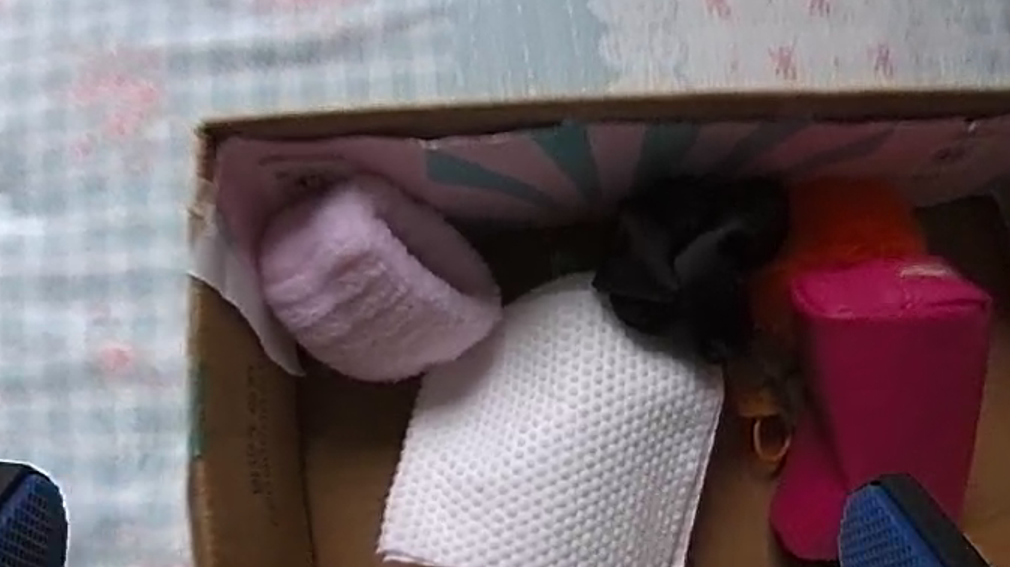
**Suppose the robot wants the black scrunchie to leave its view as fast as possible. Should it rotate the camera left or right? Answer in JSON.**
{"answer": "left"}

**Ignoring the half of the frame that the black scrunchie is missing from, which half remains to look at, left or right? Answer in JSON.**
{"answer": "right"}

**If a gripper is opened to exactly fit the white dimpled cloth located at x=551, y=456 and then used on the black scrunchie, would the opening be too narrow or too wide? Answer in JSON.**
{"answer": "too wide"}

